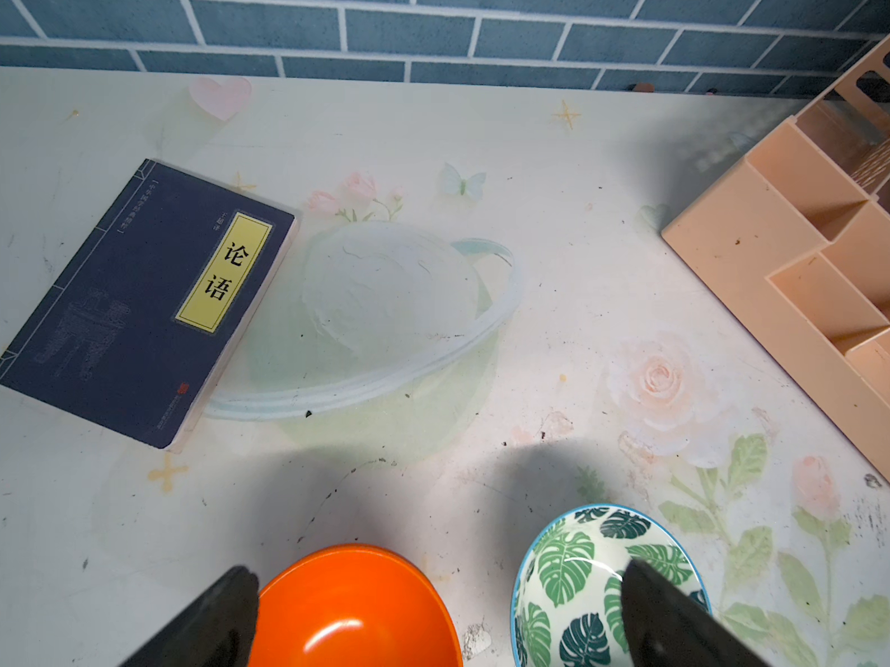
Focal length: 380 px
- The gripper tips — how far from the peach file organiser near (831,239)? No need to be exact.
- 14 inches
- My fingers vs the dark book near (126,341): how far apart, left to right? No need to be exact.
- left 8 inches
- how far is the glossy orange bowl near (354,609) off the gripper centerline, left or right? No need to be exact.
- left 2 inches
- How far forward until the jaws are level with the glossy orange bowl? No need to be exact.
- 3 inches
- In the direction the fingers point, how far is the dark book ahead of the jaws? No need to be exact.
- 7 inches
